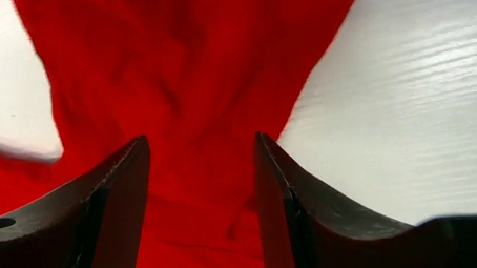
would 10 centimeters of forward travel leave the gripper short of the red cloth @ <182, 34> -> No.
